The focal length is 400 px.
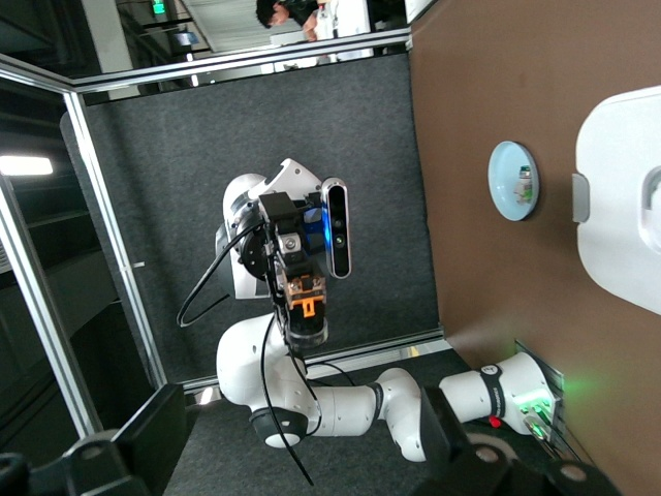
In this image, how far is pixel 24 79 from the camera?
1.069 meters

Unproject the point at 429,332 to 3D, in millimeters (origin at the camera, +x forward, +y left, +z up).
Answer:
(1697, -408, -350)

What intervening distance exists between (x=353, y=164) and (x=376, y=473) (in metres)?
1.063

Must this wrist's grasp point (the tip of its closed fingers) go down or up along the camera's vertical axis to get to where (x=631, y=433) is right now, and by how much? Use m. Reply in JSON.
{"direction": "down", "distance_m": 0.275}

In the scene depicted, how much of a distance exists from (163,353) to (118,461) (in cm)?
172.9

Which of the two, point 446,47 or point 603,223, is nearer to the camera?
point 603,223

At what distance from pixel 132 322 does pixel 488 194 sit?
1.367 metres

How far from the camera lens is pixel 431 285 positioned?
5.584ft

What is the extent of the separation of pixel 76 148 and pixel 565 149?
4.977 ft

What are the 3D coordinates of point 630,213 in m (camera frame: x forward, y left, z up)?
(0.443, -0.333, 0.041)

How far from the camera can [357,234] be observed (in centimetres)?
162.9

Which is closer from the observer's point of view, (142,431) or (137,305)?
(142,431)

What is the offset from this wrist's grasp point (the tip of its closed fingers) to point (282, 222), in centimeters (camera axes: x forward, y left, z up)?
(22.5, 3.8, 8.6)

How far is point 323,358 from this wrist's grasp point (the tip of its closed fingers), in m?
1.515

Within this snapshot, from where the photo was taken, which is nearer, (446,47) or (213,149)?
(446,47)

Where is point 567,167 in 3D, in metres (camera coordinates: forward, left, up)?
(0.755, -0.446, 0.156)

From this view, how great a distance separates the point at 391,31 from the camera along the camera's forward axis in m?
1.416

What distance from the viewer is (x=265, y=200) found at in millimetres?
426

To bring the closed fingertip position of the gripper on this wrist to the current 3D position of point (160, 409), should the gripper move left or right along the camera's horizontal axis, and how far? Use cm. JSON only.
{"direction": "left", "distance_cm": 4.4}

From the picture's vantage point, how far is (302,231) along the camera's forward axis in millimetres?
400

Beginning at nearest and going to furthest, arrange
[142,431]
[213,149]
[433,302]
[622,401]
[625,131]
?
[142,431] → [625,131] → [622,401] → [213,149] → [433,302]

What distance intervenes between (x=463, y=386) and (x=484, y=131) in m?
0.647

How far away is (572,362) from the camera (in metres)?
0.852

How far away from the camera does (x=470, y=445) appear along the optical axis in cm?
10.9

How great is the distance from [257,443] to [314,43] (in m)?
1.391

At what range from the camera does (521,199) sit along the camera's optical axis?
0.889 metres

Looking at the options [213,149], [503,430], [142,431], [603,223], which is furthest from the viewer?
[213,149]
